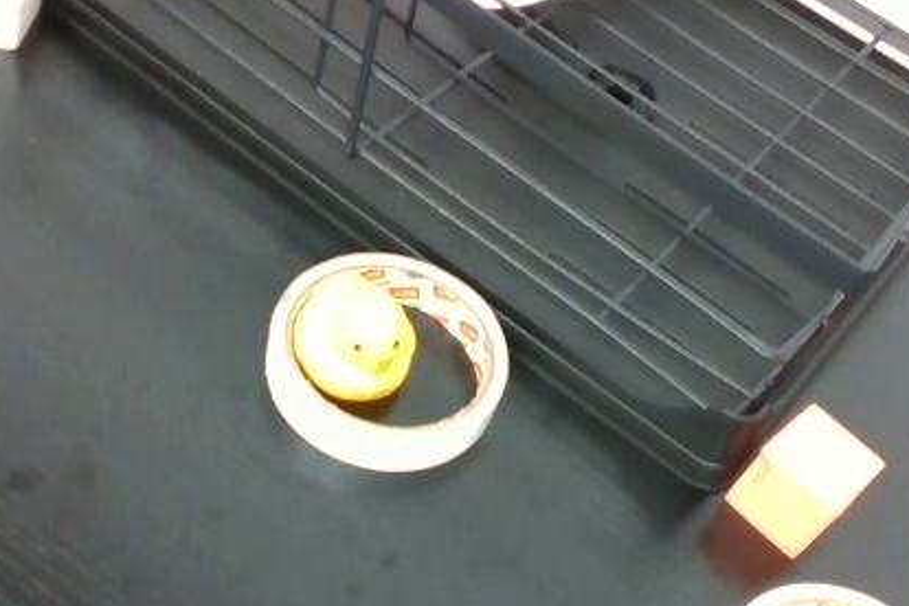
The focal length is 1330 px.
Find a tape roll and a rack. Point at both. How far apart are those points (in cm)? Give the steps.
Tape roll: at (385, 449), depth ≈ 48.9 cm
Rack: at (677, 172), depth ≈ 44.7 cm
Offset in the image plane ≈ 13.6 cm
Depth offset = 48.9 - 44.7 = 4.2 cm
Distance = √(offset in the image plane² + depth offset²) = √(13.6² + 4.2²) = 14.2 cm
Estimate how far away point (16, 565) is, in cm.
44.1
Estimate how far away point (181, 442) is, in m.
0.482
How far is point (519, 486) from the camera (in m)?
0.509
